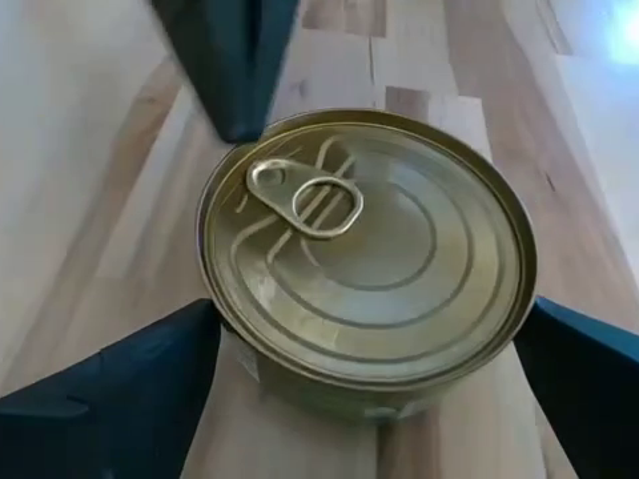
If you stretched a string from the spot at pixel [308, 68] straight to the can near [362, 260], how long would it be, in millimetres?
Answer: Just about 131 millimeters.
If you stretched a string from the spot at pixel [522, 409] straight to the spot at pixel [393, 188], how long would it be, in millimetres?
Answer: Just about 70 millimeters.
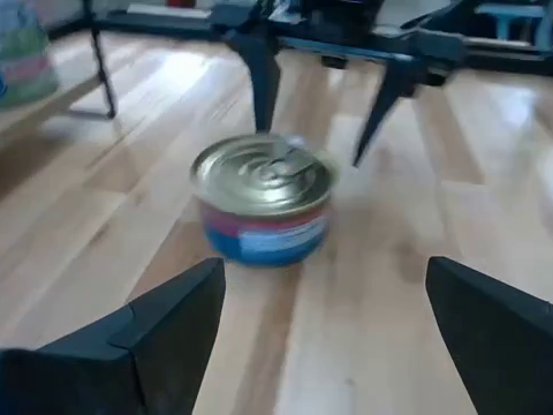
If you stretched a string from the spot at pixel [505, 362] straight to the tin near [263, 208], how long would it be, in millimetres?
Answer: Just about 136 millimeters.
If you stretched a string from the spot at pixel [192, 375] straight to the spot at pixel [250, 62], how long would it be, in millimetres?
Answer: Just about 226 millimeters.
